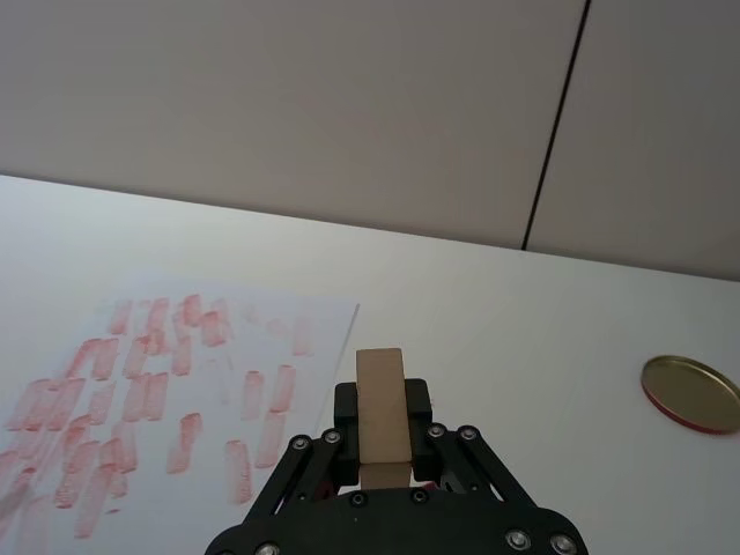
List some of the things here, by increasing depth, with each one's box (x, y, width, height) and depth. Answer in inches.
white paper sheet: [0, 279, 357, 276]; 11.6 in
gold jar lid: [642, 355, 98, 79]; 12.8 in

